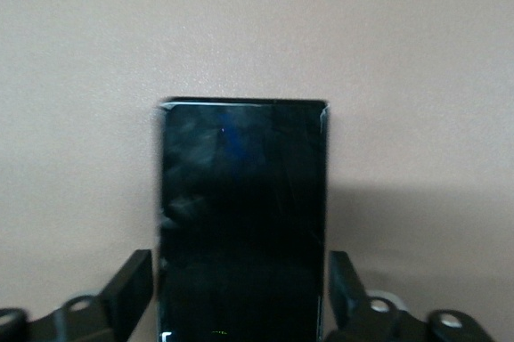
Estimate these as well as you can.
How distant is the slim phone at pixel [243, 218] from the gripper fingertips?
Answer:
0.034 metres
